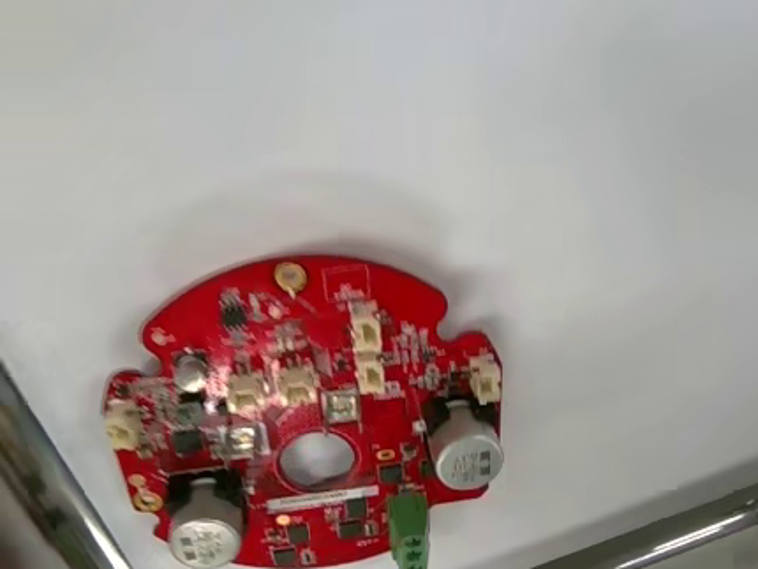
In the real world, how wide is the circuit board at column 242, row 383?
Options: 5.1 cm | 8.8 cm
8.8 cm
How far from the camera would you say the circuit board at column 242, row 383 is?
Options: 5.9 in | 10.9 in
5.9 in
